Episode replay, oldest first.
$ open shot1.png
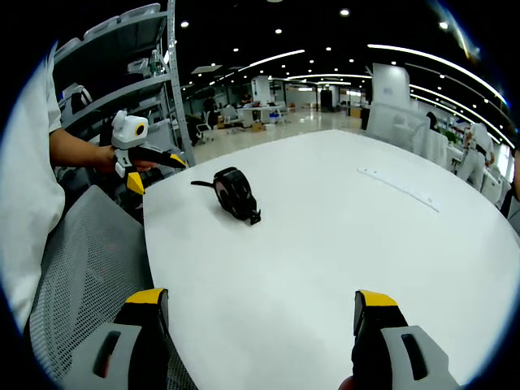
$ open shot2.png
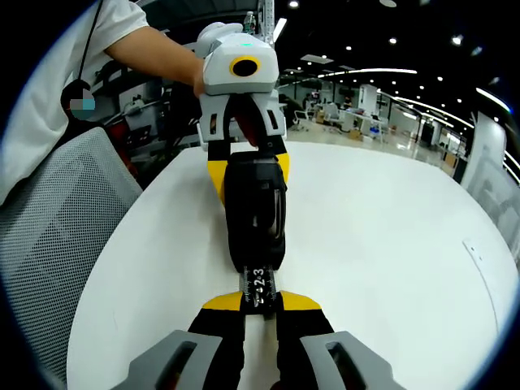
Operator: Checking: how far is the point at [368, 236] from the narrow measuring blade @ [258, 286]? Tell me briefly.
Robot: Somewhere around 15.3 cm.
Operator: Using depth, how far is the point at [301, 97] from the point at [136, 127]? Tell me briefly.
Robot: Around 512.7 cm.
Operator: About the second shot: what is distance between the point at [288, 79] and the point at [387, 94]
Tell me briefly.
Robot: Around 326.4 cm, point to point.
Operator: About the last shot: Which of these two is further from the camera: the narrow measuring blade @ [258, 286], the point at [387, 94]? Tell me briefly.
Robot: I think the point at [387, 94].
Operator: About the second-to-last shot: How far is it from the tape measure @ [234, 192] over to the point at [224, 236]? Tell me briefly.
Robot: About 7.9 cm, straight-line.
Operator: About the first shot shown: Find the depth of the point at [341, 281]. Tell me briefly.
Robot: Maybe 19.0 cm.
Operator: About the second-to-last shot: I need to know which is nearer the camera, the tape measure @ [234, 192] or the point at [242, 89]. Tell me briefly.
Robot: That's the tape measure @ [234, 192].
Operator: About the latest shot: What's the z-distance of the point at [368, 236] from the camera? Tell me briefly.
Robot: 18.4 cm, roughly.
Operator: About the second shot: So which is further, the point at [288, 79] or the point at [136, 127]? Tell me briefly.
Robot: the point at [288, 79]
